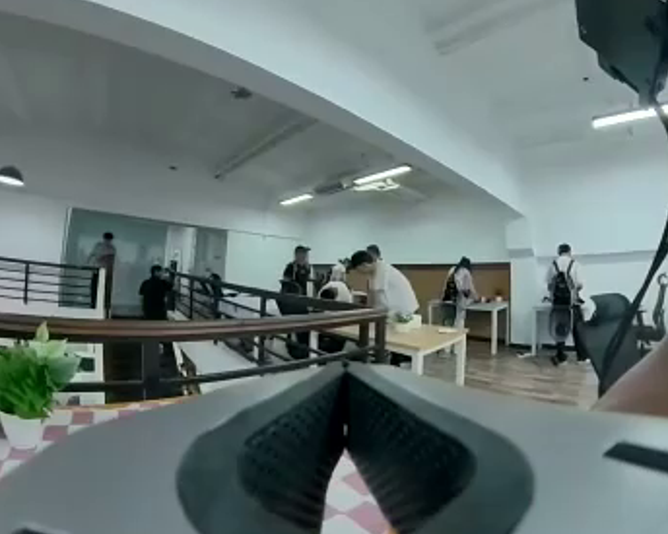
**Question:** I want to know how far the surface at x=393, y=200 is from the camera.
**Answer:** 5.68 metres.

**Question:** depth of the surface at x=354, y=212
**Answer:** 5.85 metres.

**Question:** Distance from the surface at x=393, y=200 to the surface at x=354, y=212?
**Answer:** 0.82 metres.

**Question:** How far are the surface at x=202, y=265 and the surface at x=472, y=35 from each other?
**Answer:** 5.49 metres.

